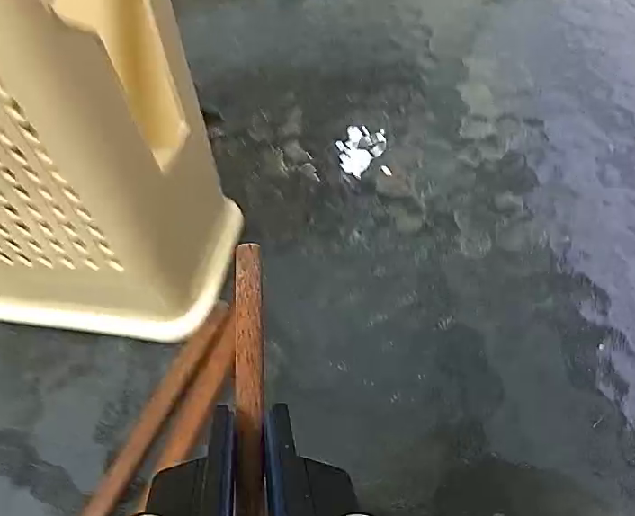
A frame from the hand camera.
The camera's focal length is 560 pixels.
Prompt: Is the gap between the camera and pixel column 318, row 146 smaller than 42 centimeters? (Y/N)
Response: Y

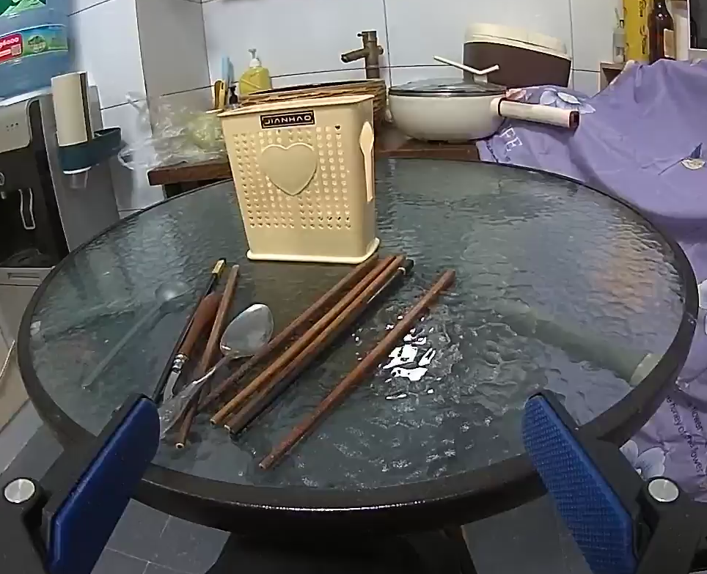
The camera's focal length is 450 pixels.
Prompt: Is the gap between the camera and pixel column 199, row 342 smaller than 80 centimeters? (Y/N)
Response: Y

